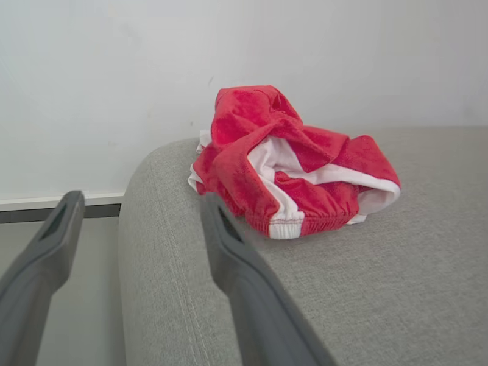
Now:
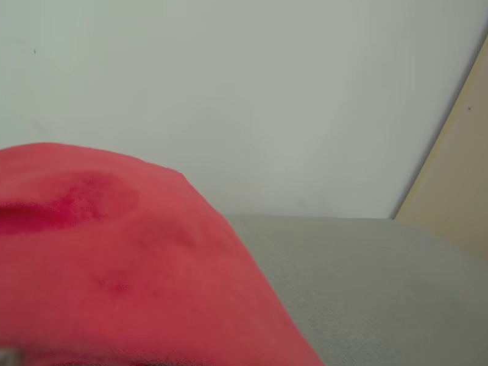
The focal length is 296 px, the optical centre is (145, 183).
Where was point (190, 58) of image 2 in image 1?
out of view
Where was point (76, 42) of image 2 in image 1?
out of view
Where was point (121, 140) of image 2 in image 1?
[236, 31]
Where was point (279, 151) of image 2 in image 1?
[455, 29]
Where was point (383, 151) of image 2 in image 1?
out of view
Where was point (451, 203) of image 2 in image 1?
out of view
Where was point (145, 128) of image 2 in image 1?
[270, 9]
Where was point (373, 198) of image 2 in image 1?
out of view
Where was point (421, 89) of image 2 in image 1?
out of view
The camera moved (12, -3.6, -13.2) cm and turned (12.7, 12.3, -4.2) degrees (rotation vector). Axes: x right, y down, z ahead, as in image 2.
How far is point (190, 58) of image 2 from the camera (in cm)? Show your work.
Same point in image 1: out of view, so can't triangulate
Depth by eye: about 70.3 cm
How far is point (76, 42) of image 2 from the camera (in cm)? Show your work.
Same point in image 1: out of view, so can't triangulate
Depth by eye: about 62.7 cm
